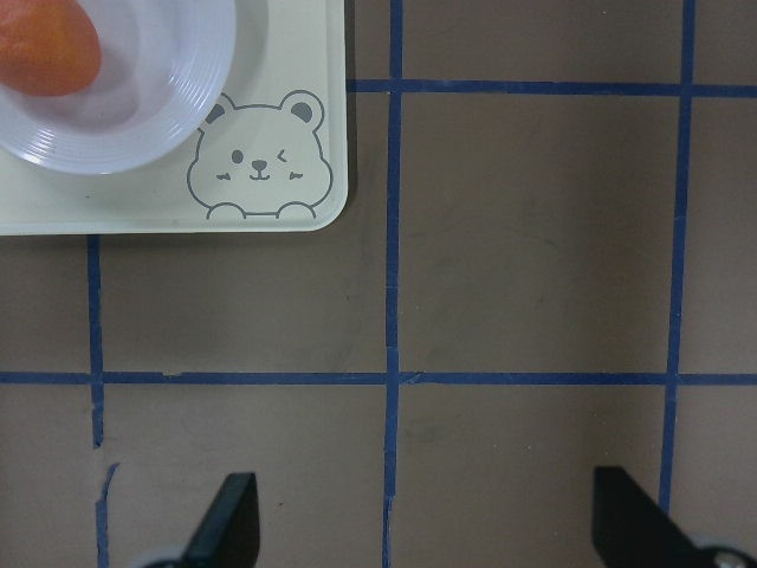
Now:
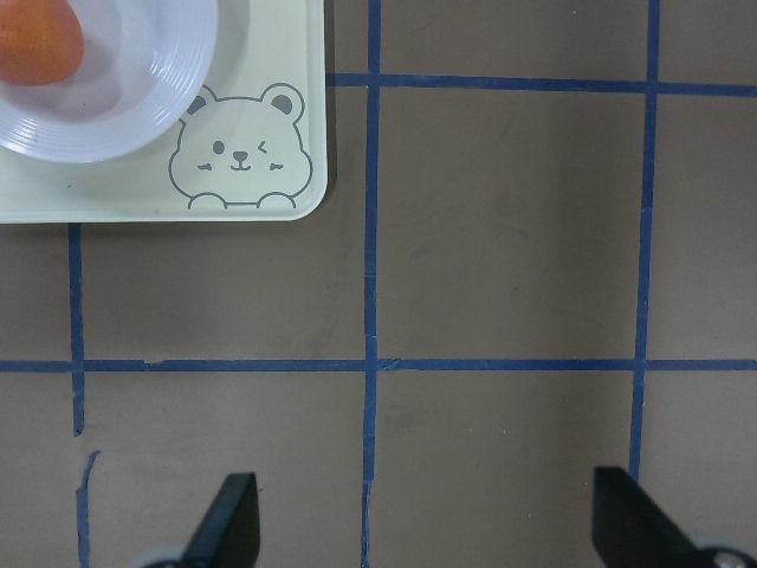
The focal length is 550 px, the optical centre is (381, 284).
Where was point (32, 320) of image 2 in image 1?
[52, 331]
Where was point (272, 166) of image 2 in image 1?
[292, 175]
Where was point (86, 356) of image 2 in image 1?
[106, 368]
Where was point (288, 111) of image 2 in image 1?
[307, 119]
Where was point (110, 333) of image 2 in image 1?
[129, 344]
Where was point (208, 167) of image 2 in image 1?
[227, 177]
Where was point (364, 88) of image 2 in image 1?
[386, 94]
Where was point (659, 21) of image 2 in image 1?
[694, 21]
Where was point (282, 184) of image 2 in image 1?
[301, 193]
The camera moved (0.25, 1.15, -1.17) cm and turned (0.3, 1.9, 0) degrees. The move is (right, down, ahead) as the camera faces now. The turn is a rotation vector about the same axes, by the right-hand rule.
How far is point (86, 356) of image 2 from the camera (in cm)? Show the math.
Match in image 1: (106, 368)
Lens distortion: small
Corrected for the turn = (106, 368) rotated by (-0.3, -1.9, 0) degrees = (83, 372)
Shift in y = 372 - 356 = 16 px
Pixels from centre = 372 - 284 = 88 px
Depth = (focal length * move down - pixels from centre * move ahead) / shift = (550 * 1.15 - 88 * (-1.17)) / 16 = (632.5 - (-102.96)) / 16 = 735.46 / 16 = 46.0 cm
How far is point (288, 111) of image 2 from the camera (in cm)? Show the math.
Match in image 1: (307, 119)
Lens distortion: small
Corrected for the turn = (307, 119) rotated by (-0.3, -1.9, 0) degrees = (288, 121)
Shift in y = 121 - 111 = 10 px
Pixels from centre = 121 - 284 = -163 px
Depth = (focal length * move down - pixels from centre * move ahead) / shift = (550 * 1.15 - (-163) * (-1.17)) / 10 = (632.5 - 190.71) / 10 = 441.79 / 10 = 44.2 cm
